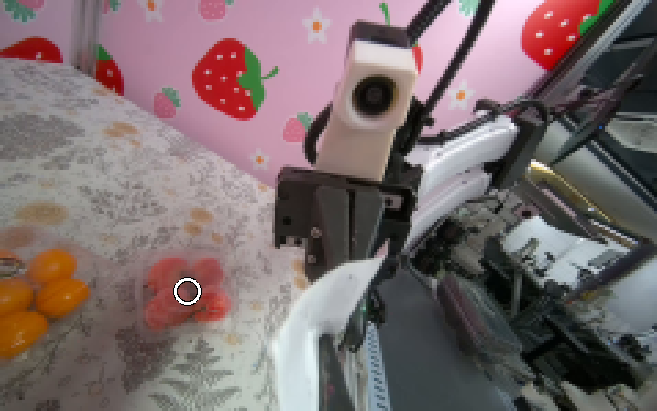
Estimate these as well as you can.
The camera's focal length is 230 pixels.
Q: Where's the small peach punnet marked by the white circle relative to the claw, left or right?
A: To bring the tool in line with the small peach punnet marked by the white circle, nudge it left.
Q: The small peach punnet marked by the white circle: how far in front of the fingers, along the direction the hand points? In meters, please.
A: The along-axis distance from the fingertips to the small peach punnet marked by the white circle works out to 0.126 metres.
